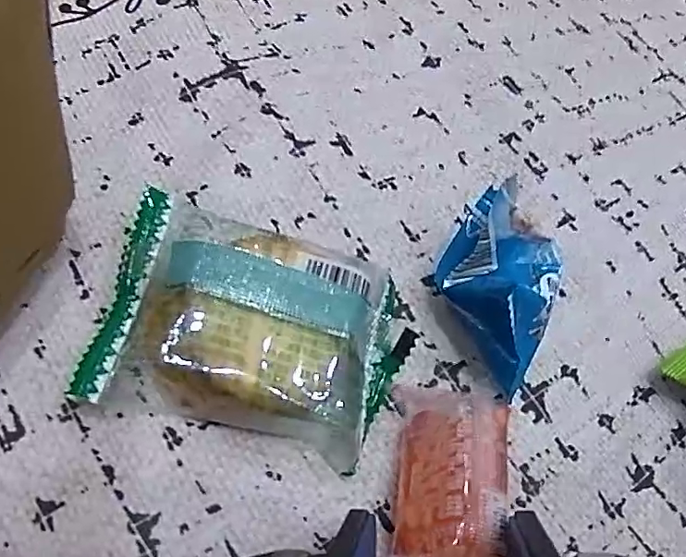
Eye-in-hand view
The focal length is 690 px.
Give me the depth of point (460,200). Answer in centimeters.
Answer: 23.5cm
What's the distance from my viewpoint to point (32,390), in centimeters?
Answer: 16.9cm
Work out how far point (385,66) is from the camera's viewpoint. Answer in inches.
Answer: 10.3in
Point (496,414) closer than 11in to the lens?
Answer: yes
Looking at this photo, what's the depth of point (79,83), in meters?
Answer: 0.227m
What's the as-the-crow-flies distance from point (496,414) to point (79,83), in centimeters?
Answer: 17.9cm
